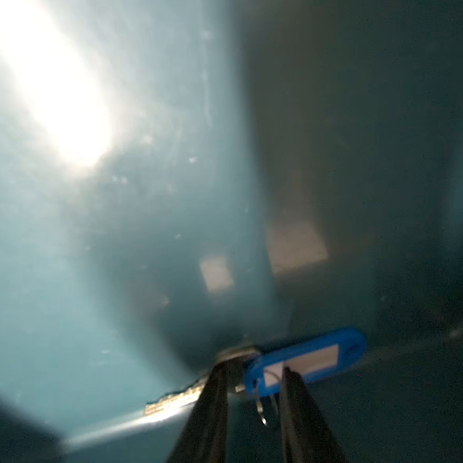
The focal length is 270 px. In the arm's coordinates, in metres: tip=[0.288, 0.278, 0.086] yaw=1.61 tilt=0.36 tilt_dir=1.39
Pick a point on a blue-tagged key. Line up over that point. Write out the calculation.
Blue-tagged key: at (313, 356)
Where the gripper would land: (254, 383)
Offset right in the image ≈ 0.021 m
Offset up in the image ≈ 0.005 m
Image right, in the arm's axes = (cos(yaw), sin(yaw)) = (cos(1.61), sin(1.61)) = (-0.039, 0.999)
Image up, in the arm's axes = (-sin(yaw), cos(yaw)) = (-0.999, -0.039)
Move = offset right × image right + offset up × image up = 0.021 × (-0.039, 0.999) + 0.005 × (-0.999, -0.039) = (-0.006, 0.021) m
Goal = tip + move = (0.288, 0.278) + (-0.006, 0.021) = (0.282, 0.299) m
Distance to move = √((-0.006)² + 0.021²) = 0.022 m
Already lined up (within 0.02 m)? 0.022 ≥ 0.02, so no
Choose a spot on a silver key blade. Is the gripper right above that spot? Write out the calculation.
Silver key blade: at (172, 398)
Where the gripper would land: (254, 383)
Offset right in the image ≈ -0.030 m
Offset up in the image ≈ -0.012 m
Image right, in the arm's axes = (cos(yaw), sin(yaw)) = (cos(1.61), sin(1.61)) = (-0.039, 0.999)
Image up, in the arm's axes = (-sin(yaw), cos(yaw)) = (-0.999, -0.039)
Move = offset right × image right + offset up × image up = -0.030 × (-0.039, 0.999) + (-0.012) × (-0.999, -0.039) = (0.013, -0.030) m
Goal = tip + move = (0.288, 0.278) + (0.013, -0.030) = (0.301, 0.248) m
Distance to move = √(0.013² + (-0.030)²) = 0.033 m
Lined up (within 0.02 m)? 0.033 ≥ 0.02, so no
